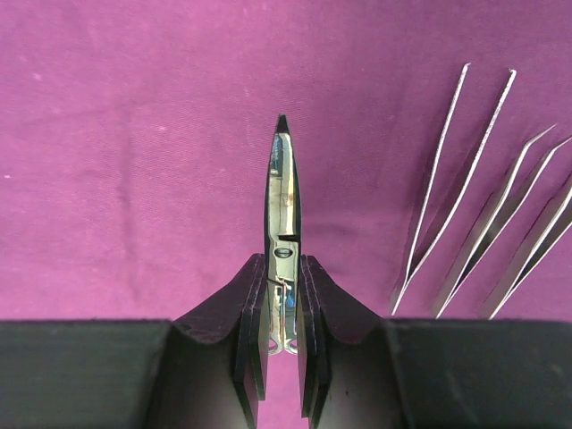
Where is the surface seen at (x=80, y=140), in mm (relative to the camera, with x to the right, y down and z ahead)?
(-90, -32, 155)

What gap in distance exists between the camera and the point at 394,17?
0.391 ft

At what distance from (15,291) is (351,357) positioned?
0.825 ft

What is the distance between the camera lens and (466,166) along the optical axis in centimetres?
14.9

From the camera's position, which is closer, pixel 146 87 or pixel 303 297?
pixel 303 297

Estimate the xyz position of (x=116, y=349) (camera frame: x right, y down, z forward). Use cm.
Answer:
(-1.5, 1.2, 3.1)

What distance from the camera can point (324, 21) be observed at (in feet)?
0.399

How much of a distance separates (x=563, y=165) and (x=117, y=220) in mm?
207

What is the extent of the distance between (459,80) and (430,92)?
1.1 cm

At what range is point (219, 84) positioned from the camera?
0.449 ft

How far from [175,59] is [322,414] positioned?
4.98 inches

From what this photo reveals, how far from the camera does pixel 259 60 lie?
13.1 centimetres

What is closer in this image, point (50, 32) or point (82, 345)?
point (82, 345)

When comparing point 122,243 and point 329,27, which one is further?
point 122,243

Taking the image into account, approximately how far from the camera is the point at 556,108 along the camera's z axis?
0.133m

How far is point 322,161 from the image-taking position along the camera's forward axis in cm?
15.3

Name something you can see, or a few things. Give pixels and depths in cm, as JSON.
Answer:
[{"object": "closed silver scissors", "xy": [283, 192], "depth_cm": 12.0}]

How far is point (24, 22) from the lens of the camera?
12.9 cm
